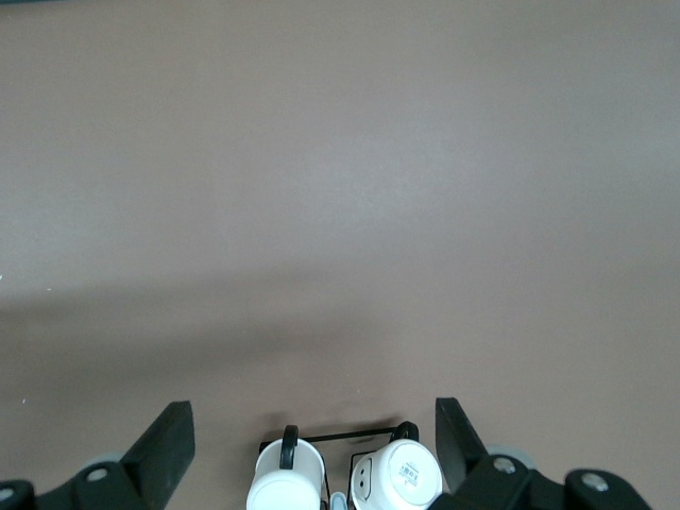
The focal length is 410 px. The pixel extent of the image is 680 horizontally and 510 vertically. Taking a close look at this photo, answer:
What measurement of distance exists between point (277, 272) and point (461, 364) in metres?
0.31

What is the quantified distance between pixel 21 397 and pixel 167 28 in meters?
0.57

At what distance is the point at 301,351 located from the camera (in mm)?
614

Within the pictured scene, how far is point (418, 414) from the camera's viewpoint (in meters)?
0.63

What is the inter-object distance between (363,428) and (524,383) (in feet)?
0.85

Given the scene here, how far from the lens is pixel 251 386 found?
2.023 ft

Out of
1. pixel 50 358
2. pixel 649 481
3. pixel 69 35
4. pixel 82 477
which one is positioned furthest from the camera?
pixel 649 481

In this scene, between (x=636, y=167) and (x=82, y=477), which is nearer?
(x=82, y=477)

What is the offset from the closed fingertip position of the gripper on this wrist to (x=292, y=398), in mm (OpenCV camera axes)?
(-65, 156, 458)

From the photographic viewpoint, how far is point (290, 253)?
598 millimetres

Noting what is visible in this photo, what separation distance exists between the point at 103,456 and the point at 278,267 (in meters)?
0.40

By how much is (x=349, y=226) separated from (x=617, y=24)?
1.574ft

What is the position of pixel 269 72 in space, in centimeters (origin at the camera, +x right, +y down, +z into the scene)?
(-10.2, -25.6, 57.0)

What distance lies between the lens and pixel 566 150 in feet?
1.96

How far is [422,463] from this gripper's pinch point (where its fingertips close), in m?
0.40

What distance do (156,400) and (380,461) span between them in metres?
0.35

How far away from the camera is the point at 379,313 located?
613mm

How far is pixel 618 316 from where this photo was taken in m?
0.63

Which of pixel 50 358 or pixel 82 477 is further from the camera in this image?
pixel 50 358

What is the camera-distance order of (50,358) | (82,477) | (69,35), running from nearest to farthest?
(82,477) → (69,35) → (50,358)

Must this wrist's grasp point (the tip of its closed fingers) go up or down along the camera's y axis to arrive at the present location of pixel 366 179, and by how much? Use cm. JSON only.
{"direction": "up", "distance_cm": 17.1}

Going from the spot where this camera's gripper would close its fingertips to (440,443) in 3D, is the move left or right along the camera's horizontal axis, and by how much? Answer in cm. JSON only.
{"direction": "right", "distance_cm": 4.5}

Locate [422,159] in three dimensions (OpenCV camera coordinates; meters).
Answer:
(0.114, -0.139, 0.591)

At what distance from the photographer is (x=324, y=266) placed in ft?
1.97

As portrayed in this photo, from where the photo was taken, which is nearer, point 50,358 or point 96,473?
point 96,473

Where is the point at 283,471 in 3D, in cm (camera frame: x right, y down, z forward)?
(-7.0, 25.3, 48.1)

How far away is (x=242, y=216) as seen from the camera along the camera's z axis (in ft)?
1.93
